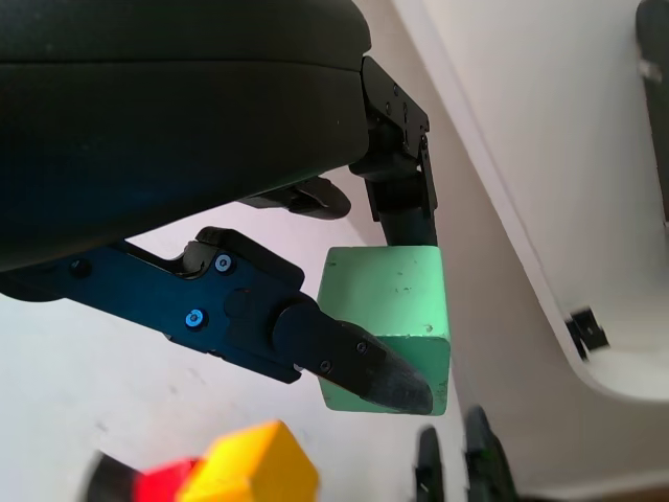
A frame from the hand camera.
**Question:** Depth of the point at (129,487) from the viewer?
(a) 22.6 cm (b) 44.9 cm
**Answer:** (a)

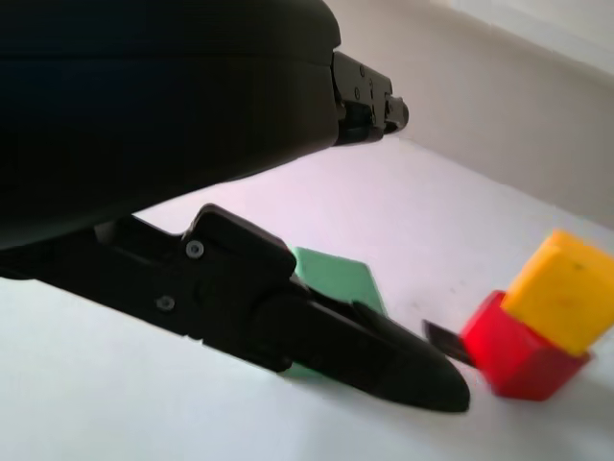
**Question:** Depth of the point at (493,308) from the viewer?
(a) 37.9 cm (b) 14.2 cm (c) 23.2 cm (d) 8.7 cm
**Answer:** (c)

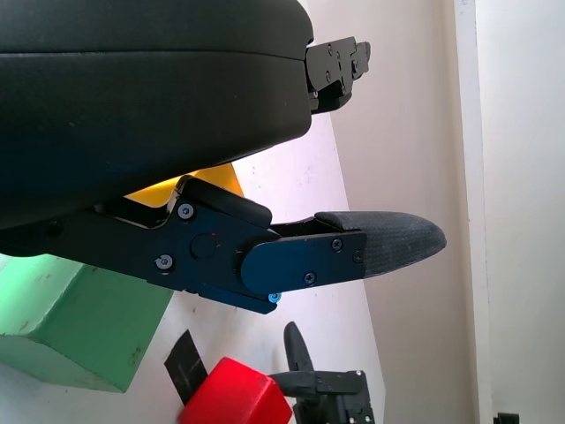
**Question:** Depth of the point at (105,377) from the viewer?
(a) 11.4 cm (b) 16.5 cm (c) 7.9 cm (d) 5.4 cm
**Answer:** (a)

